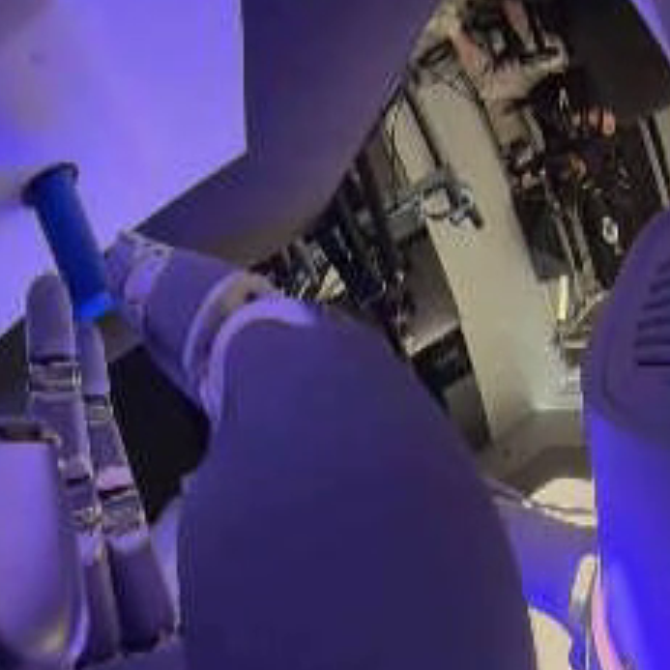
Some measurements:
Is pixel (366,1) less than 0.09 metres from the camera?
No

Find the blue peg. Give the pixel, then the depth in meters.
(68,239), 0.107 metres

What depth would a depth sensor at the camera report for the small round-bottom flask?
Not found

